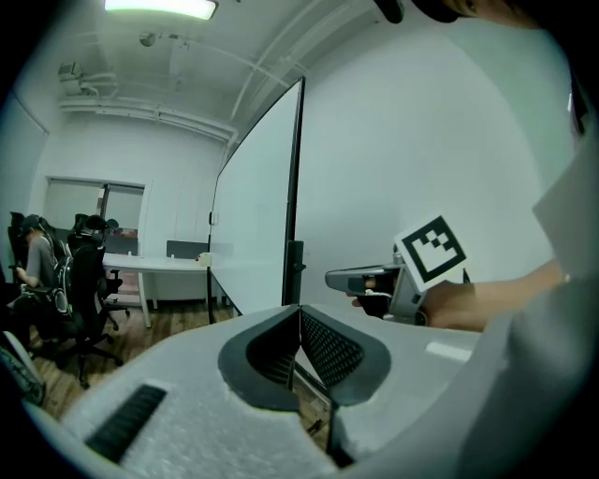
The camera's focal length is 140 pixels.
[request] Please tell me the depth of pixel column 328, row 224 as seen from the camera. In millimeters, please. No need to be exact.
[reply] 891 mm
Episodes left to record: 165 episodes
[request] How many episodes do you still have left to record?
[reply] I still have 165 episodes left to record.
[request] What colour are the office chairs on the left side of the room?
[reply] The office chairs are black.
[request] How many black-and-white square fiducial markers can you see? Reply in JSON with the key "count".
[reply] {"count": 1}
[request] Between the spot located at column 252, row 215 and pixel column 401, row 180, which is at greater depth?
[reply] pixel column 401, row 180
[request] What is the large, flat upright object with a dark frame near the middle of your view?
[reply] It is a whiteboard.
